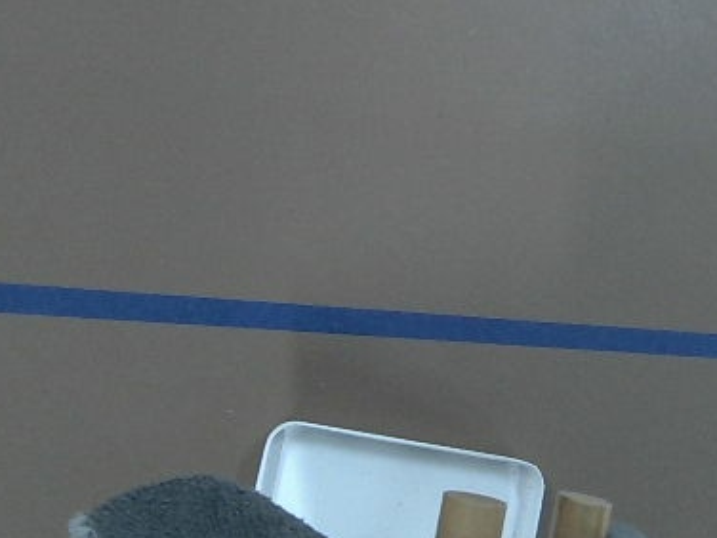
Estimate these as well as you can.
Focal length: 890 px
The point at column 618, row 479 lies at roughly 34.5 cm from the camera.
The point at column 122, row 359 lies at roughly 31.5 cm from the camera.
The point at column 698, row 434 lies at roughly 35.3 cm from the camera.
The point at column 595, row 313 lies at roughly 34.8 cm from the camera.
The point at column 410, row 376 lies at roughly 33.2 cm from the camera.
